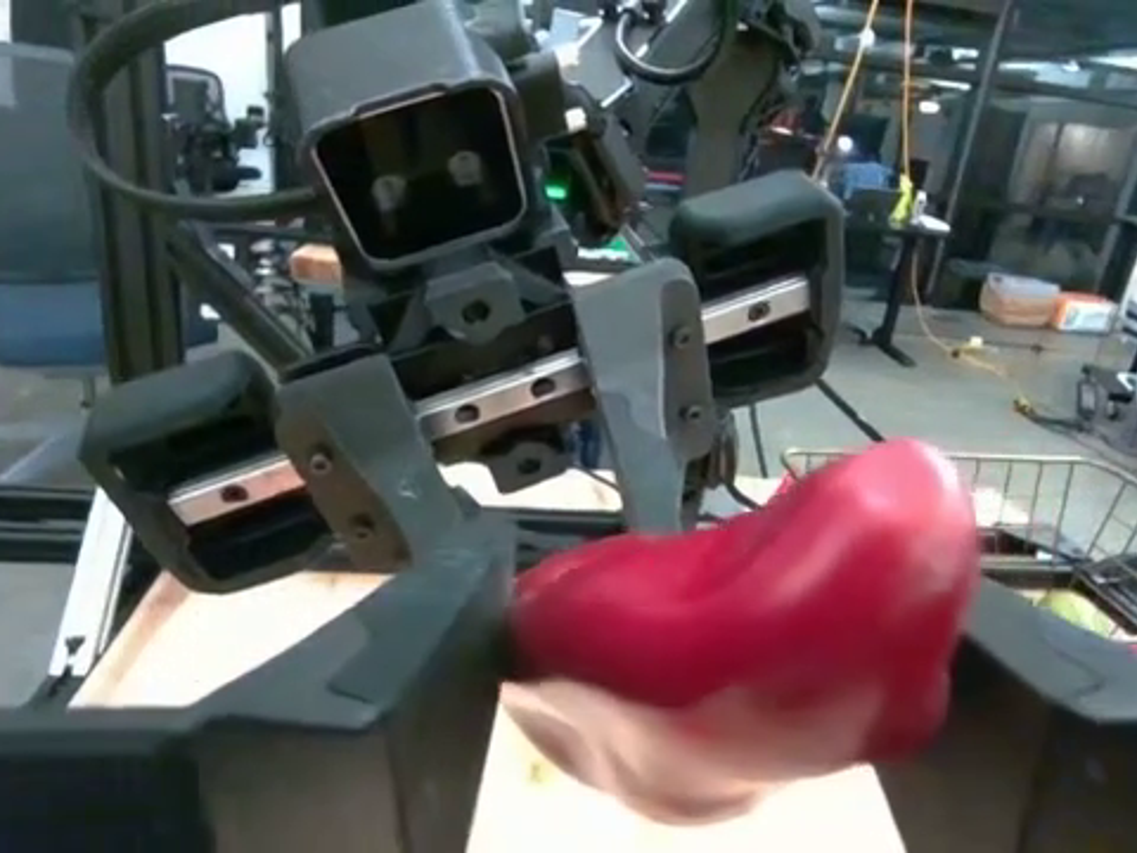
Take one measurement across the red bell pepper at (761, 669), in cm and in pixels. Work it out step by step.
True span: about 2.5 cm
Opposite edges: (713, 529), (798, 775)
Span in the image = sqrt((798 - 713)^2 + (775 - 529)^2) = 260 px
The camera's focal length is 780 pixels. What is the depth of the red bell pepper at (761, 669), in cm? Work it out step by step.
Distance = focal length * true span / span in the image = 780 * 2.5 / 260 = 7.5 cm
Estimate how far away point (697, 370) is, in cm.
18.5
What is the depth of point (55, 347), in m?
2.053
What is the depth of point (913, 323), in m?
4.924
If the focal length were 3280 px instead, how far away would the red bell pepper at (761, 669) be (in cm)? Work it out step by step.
Distance = focal length * true span / span in the image = 3280 * 2.5 / 260 = 31.5 cm
